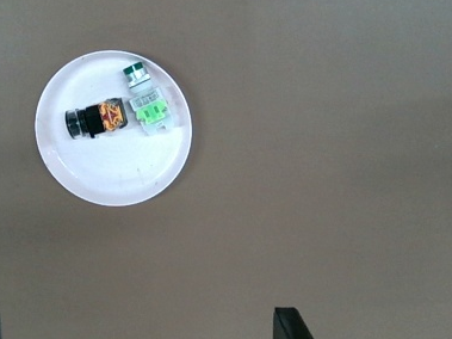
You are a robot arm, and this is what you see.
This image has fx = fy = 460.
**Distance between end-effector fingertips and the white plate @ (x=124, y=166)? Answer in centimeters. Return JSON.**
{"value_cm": 40.6}

